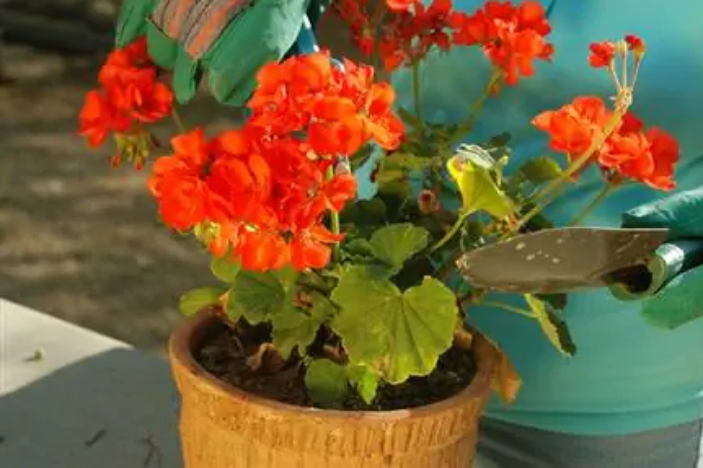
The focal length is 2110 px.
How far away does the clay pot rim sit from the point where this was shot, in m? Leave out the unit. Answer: 1.70
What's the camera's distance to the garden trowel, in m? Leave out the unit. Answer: 1.58
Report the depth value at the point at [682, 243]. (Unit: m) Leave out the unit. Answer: 1.60
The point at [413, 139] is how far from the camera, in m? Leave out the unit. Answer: 1.82
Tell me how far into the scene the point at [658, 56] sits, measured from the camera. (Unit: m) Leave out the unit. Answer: 1.91
